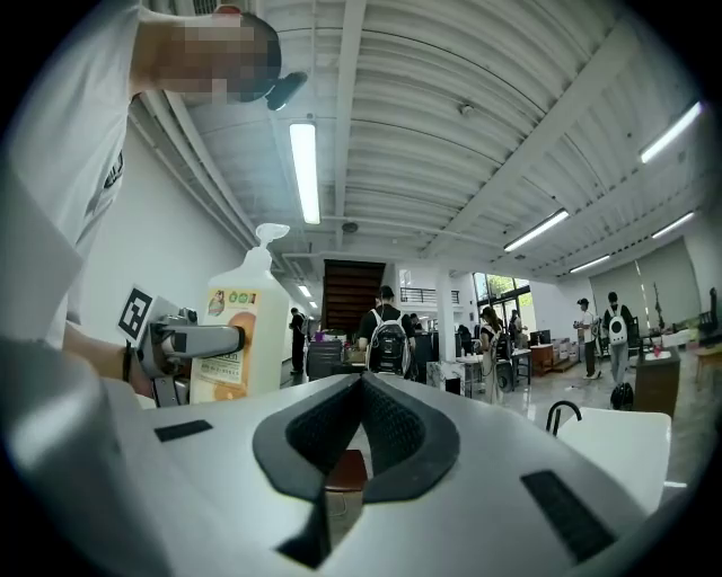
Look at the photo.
(1) depth of the spot at pixel column 358, row 220
Solution: Estimated at 208 centimetres.
(2) Is the spot at pixel column 372, row 178 farther from the camera than the held bottle located at column 262, row 336, or is it the other way around?
Solution: I think the spot at pixel column 372, row 178.
(3) Calculate the distance from the spot at pixel column 358, row 220 to the held bottle located at column 262, row 336.
Solution: Best guess: 212 centimetres.
(4) Tell me the distance from the viewpoint to the spot at pixel column 346, row 355.
Solution: It's about 276 centimetres away.
(5) Tell me the distance between the camera and the spot at pixel column 288, row 206.
Solution: Close to 214 centimetres.
(6) Camera-to-spot at pixel column 258, row 211 range?
Solution: Roughly 216 centimetres.
(7) Need to know if the spot at pixel column 467, row 150 is further from the camera than the spot at pixel column 267, row 214.
Solution: No
(8) Based on this photo, what's the distance between the spot at pixel column 467, row 150 and the spot at pixel column 372, row 178?
Solution: It's about 105 centimetres.
